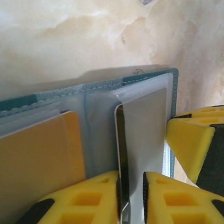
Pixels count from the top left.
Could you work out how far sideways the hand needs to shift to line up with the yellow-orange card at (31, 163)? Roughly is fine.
Left by 3 cm.

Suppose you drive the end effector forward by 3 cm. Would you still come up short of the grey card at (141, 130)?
No.

